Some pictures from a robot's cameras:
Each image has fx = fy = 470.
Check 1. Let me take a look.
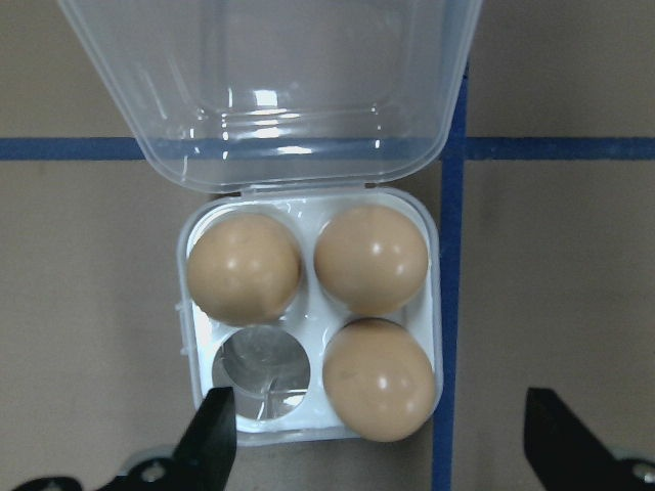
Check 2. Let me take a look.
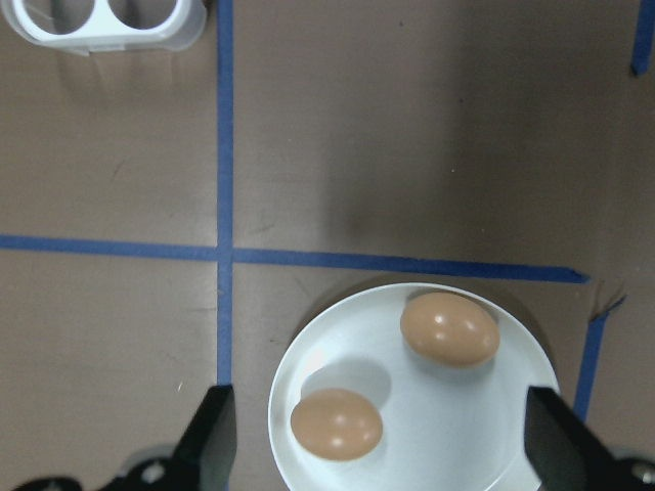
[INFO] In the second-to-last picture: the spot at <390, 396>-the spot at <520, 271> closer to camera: spot at <390, 396>
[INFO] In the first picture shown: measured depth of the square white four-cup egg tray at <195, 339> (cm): 19
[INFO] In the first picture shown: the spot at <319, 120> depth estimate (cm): 20
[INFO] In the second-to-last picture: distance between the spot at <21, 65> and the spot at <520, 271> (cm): 24
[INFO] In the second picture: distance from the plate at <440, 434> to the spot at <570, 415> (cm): 21
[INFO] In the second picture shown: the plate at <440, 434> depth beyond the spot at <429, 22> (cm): 4
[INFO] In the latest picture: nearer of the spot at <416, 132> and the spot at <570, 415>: spot at <570, 415>
